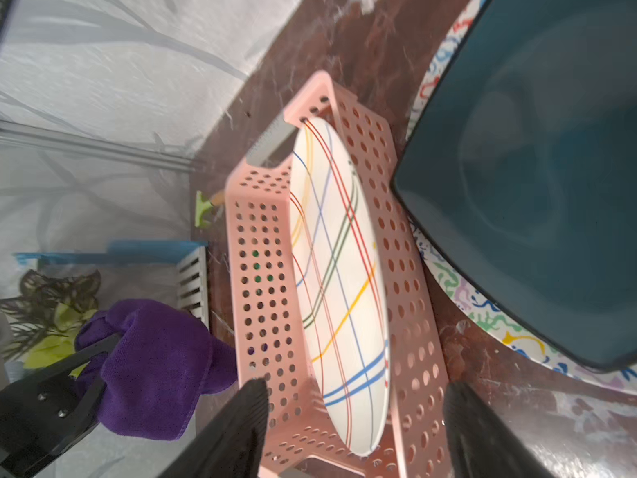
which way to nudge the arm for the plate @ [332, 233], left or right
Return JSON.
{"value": "left"}

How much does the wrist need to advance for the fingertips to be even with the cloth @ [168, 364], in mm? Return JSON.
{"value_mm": 130}

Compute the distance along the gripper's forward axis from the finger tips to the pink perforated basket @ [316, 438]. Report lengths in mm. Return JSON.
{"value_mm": 106}

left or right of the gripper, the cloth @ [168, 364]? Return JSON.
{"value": "left"}

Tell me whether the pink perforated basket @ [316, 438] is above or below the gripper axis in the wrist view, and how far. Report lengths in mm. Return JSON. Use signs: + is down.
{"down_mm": 217}

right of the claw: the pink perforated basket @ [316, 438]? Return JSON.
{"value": false}

